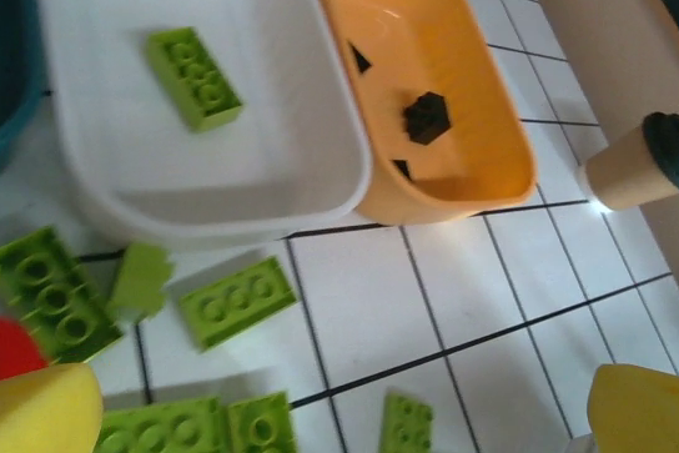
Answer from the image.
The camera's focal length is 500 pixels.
Increasing the gripper's distance from the orange tray at (x=395, y=6) requires a lateral move to the left.
The vertical direction in the image that takes the gripper away from the orange tray at (x=395, y=6) is down.
